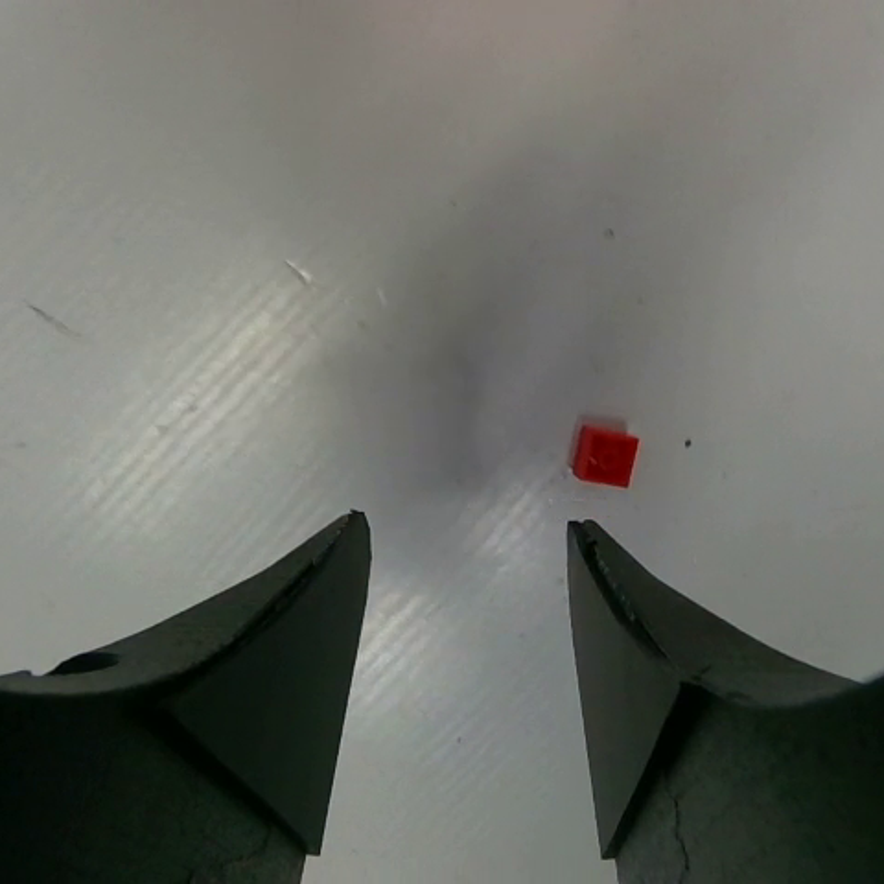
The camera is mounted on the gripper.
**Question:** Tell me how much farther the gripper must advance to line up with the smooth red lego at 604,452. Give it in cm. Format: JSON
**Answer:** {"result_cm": 5.9}

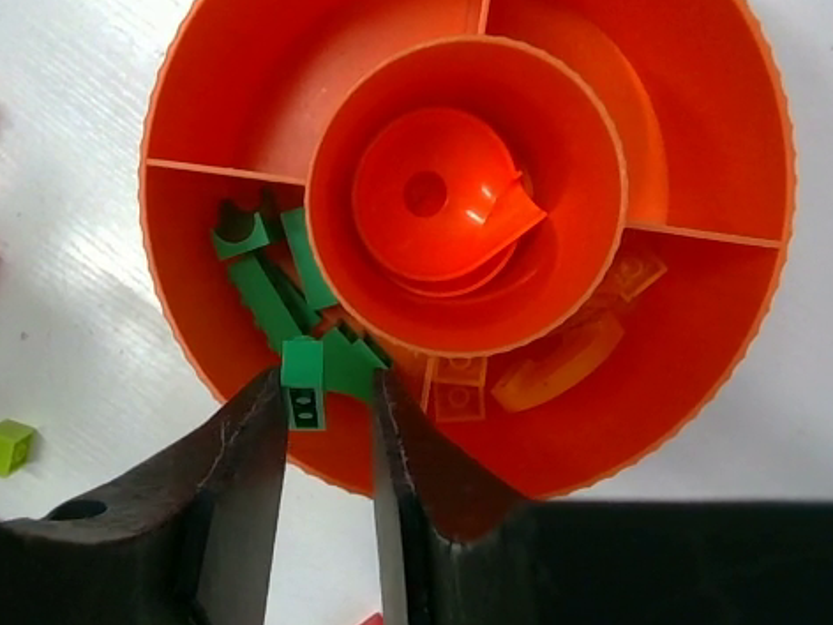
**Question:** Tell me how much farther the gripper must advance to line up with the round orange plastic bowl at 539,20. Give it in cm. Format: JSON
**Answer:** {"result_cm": 12.4}

